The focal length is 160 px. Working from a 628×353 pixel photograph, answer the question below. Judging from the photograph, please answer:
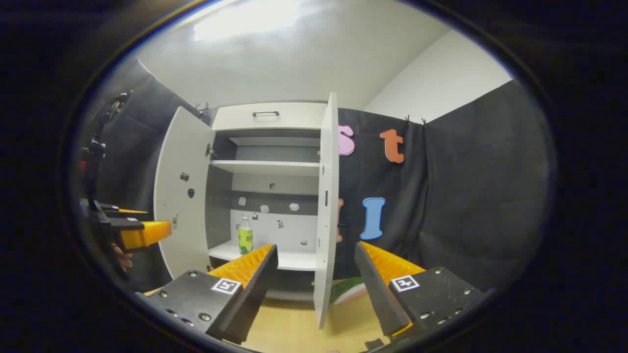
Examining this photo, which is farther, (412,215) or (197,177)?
(412,215)

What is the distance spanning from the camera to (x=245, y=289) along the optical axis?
0.217 feet

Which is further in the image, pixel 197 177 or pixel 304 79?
pixel 304 79

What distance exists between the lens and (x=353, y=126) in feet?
3.321

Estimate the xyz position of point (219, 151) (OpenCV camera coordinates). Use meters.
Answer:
(-0.451, -0.155, 0.631)

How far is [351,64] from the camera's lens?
151.4 centimetres

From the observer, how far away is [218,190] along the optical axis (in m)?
0.665

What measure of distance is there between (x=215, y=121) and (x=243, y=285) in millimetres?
760

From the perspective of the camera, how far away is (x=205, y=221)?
21.38 inches

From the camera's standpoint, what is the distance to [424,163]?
100.3 centimetres

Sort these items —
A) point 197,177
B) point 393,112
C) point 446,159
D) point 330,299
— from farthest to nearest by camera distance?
1. point 393,112
2. point 446,159
3. point 330,299
4. point 197,177

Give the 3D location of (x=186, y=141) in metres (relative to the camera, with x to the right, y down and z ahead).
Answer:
(-0.437, -0.148, 0.385)

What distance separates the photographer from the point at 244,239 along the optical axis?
2.016 ft

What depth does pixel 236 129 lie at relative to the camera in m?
0.583

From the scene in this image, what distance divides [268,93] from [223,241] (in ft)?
7.966

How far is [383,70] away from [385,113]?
0.756 metres

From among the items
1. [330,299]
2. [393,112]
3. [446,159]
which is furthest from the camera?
[393,112]

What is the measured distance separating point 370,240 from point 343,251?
201 millimetres

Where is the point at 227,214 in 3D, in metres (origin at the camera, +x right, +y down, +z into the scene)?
(-0.489, 0.219, 0.769)

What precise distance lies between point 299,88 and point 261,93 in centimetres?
62.8

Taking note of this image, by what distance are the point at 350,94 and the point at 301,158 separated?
6.810 feet

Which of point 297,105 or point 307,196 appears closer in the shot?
point 297,105

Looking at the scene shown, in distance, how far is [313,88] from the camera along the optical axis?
81.03 inches
